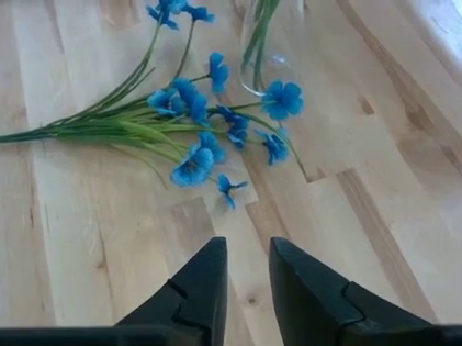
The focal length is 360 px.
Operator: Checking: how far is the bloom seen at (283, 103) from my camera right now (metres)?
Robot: 0.324 m
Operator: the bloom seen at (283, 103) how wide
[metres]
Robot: 0.036 m
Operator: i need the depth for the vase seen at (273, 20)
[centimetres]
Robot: 28.8 cm
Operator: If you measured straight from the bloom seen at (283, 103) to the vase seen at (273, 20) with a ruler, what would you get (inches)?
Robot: 2.8 in
